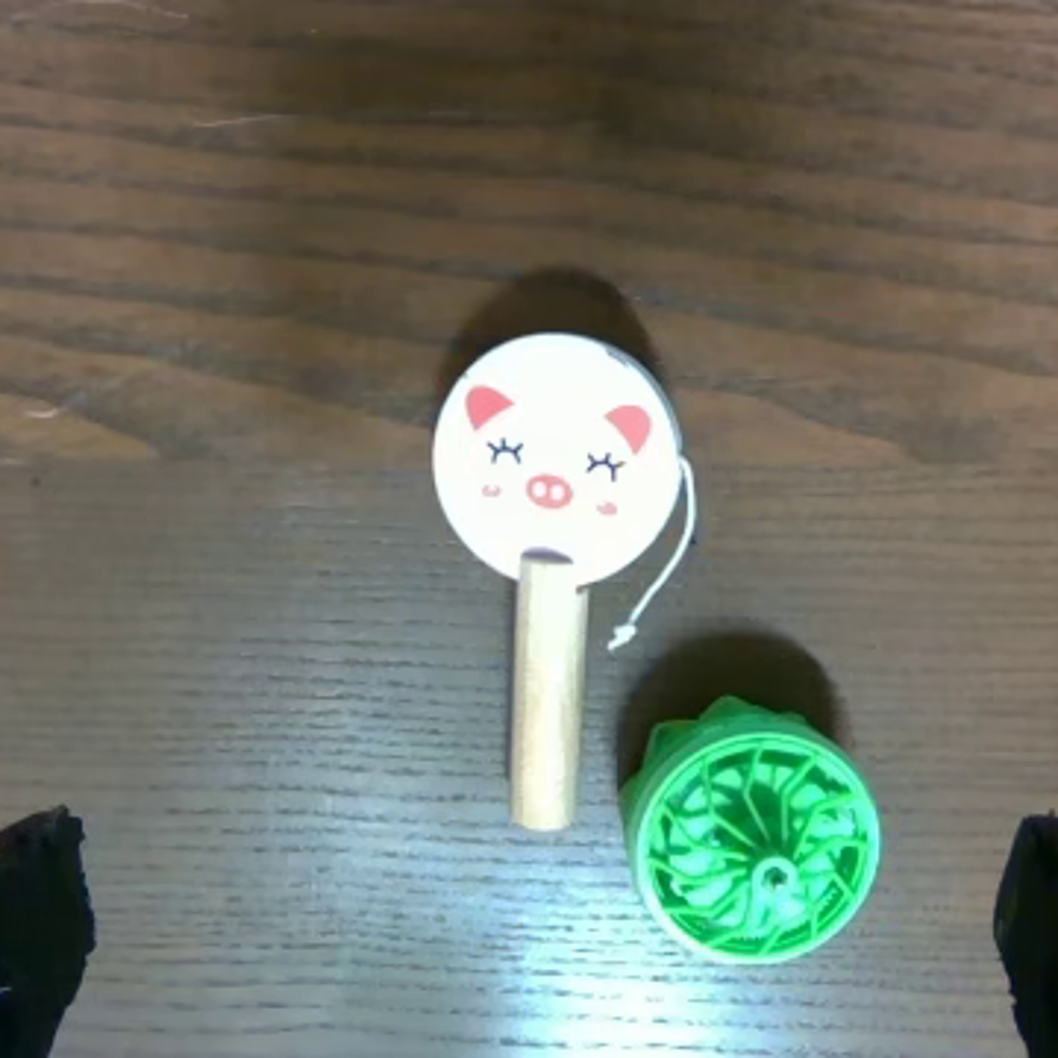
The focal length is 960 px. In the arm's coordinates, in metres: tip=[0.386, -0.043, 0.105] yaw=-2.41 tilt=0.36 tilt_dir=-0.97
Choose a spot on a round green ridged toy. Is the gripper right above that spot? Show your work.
Round green ridged toy: pixel (747, 806)
Where the gripper would land: (500, 630)
Gap right in the picture ≈ 0.049 m
Gap up in the picture ≈ -0.031 m
Picture right, in the arm's axes = (cos(yaw), sin(yaw)) = (cos(-2.41), sin(-2.41)) = (-0.744, -0.668)
Picture up, in the arm's axes = (-sin(yaw), cos(yaw)) = (0.668, -0.744)
Move = gap right × picture right + gap up × picture up = 0.049 × (-0.744, -0.668) + (-0.031) × (0.668, -0.744) = (-0.057, -0.010) m
New position = tip + move = (0.386, -0.043) + (-0.057, -0.010) = (0.329, -0.053) m
Distance to move = √((-0.057)² + (-0.010)²) = 0.058 m
Lined up (within 0.02 m)? 0.058 ≥ 0.02, so no
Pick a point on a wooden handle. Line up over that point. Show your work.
Wooden handle: pixel (553, 601)
Where the gripper would land: (500, 630)
Gap right in the picture ≈ 0.010 m
Gap up in the picture ≈ 0.010 m
Picture right, in the arm's axes = (cos(yaw), sin(yaw)) = (cos(-2.41), sin(-2.41)) = (-0.744, -0.668)
Picture up, in the arm's axes = (-sin(yaw), cos(yaw)) = (0.668, -0.744)
Move = gap right × picture right + gap up × picture up = 0.010 × (-0.744, -0.668) + 0.010 × (0.668, -0.744) = (-0.001, -0.014) m
New position = tip + move = (0.386, -0.043) + (-0.001, -0.014) = (0.385, -0.057) m
Distance to move = √((-0.001)² + (-0.014)²) = 0.014 m
Lined up before moving (within 0.02 m)? 0.014 < 0.02, so yes
